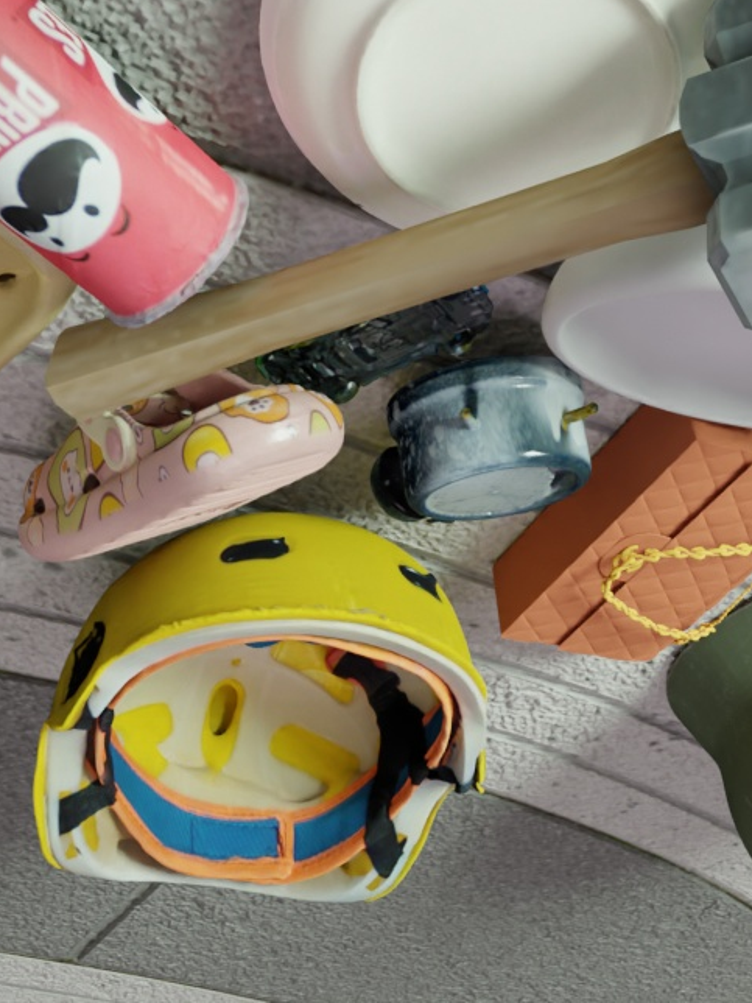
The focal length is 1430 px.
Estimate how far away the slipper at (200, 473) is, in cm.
61.2
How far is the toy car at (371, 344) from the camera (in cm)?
59.9
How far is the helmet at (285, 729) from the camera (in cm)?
70.4
